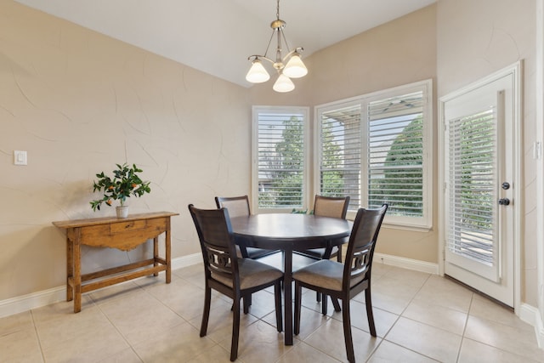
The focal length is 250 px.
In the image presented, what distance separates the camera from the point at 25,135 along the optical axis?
2.12 meters

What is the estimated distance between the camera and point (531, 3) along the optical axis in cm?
191

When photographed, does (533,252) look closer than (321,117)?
Yes

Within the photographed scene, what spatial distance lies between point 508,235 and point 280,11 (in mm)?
3313

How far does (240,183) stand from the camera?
12.7ft

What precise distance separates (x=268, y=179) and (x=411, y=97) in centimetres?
225

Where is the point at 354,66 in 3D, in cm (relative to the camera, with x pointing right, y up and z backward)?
(119, 164, -354)

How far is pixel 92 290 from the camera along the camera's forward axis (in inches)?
89.6

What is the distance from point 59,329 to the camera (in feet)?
6.09

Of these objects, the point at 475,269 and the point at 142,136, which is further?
the point at 142,136

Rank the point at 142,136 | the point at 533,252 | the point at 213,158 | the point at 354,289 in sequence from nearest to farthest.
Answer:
the point at 354,289 < the point at 533,252 < the point at 142,136 < the point at 213,158

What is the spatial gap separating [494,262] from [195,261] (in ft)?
10.6

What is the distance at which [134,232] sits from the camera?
7.97 feet

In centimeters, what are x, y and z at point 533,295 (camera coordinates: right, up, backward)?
(201, -88, -190)

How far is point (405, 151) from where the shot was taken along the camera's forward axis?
3.10 m

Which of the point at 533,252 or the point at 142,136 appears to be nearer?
the point at 533,252

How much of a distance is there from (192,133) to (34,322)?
2.35 metres

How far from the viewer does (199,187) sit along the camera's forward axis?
3381 mm

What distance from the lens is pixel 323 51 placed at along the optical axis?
12.7ft

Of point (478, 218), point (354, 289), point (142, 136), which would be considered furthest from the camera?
point (142, 136)

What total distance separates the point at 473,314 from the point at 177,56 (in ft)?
13.1

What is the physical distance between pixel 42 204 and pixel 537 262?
4063 mm

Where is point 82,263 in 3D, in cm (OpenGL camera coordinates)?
(-186, -80, -242)
